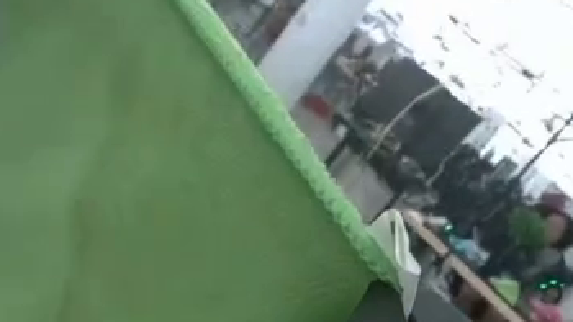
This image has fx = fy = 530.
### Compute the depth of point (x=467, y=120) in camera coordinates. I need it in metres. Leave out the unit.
3.018

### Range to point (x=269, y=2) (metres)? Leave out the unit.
3.718

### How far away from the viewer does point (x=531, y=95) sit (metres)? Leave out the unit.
3.088

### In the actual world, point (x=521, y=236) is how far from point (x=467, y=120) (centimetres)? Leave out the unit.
72.8

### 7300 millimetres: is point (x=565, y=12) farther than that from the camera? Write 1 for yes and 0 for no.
0

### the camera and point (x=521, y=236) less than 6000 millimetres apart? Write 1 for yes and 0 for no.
1

